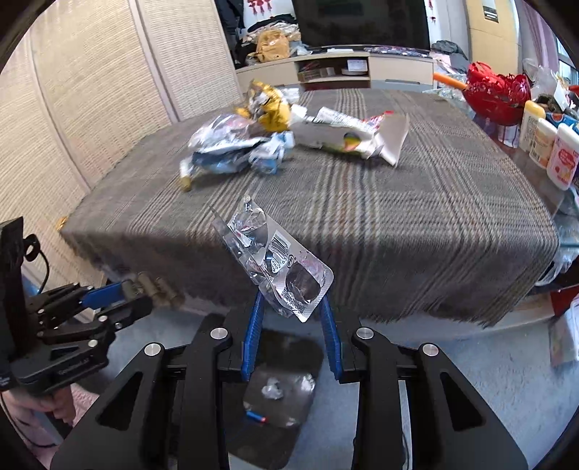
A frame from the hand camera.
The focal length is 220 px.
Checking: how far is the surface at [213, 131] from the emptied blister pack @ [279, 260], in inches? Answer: 11.4 inches
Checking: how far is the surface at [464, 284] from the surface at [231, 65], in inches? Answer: 52.2 inches
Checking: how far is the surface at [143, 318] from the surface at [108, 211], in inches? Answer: 17.1 inches
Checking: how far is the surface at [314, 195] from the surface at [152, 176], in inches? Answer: 12.5 inches
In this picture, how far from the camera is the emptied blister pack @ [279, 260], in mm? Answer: 117 millimeters
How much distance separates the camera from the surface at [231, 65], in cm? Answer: 91.3 centimeters
